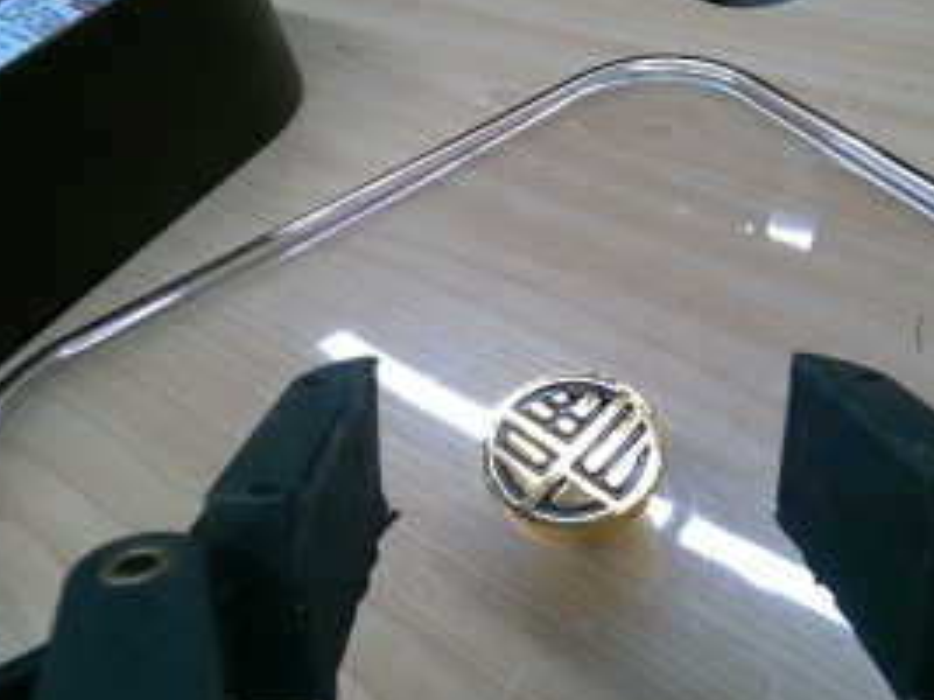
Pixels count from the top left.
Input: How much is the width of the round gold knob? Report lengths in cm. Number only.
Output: 3.1
